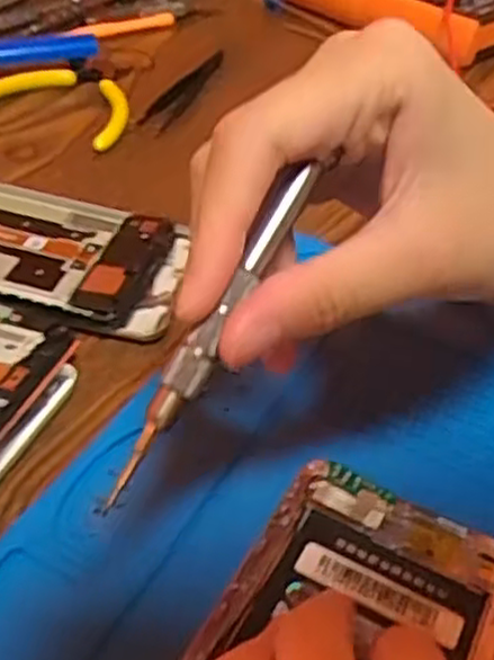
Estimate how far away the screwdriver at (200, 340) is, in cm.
19.6
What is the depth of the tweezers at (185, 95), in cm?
47.0
